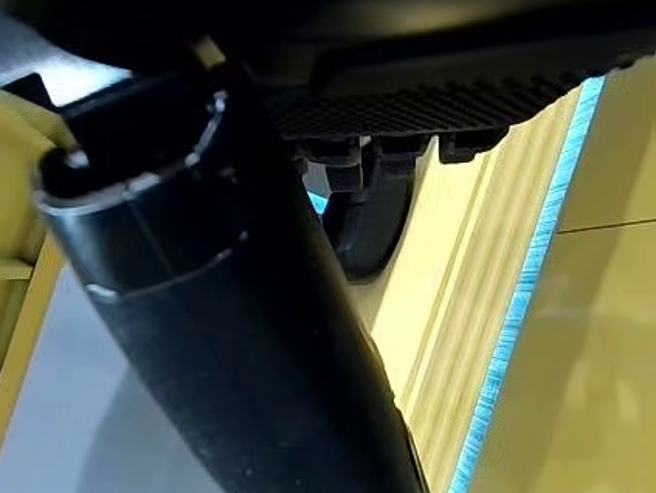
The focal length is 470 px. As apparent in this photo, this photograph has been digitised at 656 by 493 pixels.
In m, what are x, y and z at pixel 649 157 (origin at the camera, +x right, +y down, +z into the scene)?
(0.450, -0.124, 0.655)

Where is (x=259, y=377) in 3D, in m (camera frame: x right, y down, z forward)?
(-0.009, 0.017, 0.060)

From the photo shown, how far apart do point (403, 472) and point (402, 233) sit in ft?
1.036

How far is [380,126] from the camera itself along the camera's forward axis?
0.076 m

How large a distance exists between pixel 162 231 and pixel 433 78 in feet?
0.123

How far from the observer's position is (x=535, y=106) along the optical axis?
0.070 m

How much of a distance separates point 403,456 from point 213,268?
0.049m

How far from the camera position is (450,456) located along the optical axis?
0.855 ft

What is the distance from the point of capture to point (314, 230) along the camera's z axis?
63 millimetres

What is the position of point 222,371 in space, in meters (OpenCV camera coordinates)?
(-0.013, 0.016, 0.059)

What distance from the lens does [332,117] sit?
0.235 ft

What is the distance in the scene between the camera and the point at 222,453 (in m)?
0.065

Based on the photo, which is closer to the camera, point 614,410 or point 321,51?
point 321,51

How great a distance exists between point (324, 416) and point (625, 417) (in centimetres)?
60.0

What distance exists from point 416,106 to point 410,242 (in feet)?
0.952

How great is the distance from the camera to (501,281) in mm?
278

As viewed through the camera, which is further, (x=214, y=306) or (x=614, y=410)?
(x=614, y=410)

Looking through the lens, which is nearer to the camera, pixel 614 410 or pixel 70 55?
pixel 70 55

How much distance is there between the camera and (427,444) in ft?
0.849

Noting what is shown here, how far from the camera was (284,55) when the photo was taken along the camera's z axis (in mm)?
57

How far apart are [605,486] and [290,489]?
0.606 m
